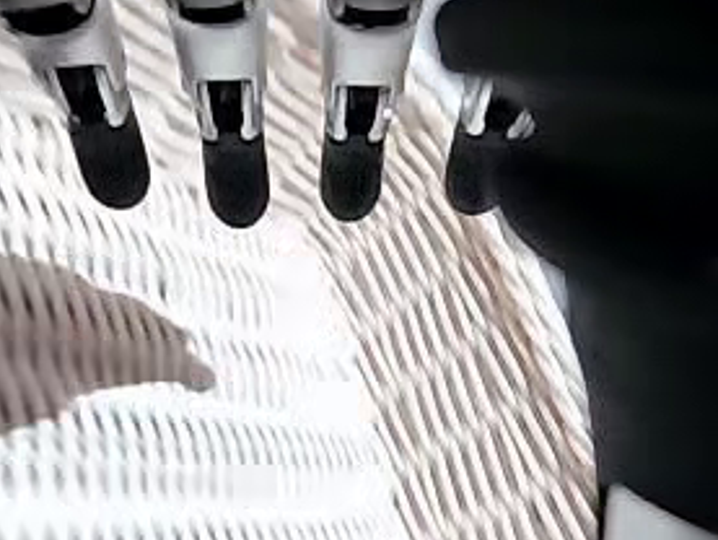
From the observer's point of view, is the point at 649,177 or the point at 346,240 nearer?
the point at 649,177

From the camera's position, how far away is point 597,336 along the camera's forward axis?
0.218ft

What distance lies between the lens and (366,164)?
0.522 ft

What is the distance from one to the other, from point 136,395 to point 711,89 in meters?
0.145

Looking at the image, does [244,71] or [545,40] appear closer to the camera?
[545,40]

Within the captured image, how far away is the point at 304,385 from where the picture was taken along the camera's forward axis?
237 millimetres

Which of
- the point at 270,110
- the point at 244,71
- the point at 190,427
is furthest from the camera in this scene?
the point at 270,110

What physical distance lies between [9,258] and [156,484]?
57 millimetres

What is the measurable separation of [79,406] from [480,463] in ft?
0.432

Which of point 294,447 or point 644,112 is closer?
point 644,112

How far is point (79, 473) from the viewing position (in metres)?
0.152

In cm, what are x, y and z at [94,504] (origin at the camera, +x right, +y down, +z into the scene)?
(-5.2, 4.6, 15.1)

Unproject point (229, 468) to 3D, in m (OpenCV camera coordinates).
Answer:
(-0.031, 0.048, 0.190)

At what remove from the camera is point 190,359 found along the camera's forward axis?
0.652 feet

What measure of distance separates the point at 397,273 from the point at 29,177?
0.435 feet

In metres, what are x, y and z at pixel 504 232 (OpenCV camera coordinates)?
(0.045, -0.011, 0.274)

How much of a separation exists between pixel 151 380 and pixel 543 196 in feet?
0.446

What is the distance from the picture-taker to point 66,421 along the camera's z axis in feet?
0.511

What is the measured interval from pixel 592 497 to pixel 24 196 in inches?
6.61

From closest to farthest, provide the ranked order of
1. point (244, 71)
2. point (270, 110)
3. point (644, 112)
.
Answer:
point (644, 112)
point (244, 71)
point (270, 110)

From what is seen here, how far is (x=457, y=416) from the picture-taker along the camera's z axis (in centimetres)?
25.5

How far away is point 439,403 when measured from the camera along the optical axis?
0.848 ft

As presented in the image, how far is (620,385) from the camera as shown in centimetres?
6.6
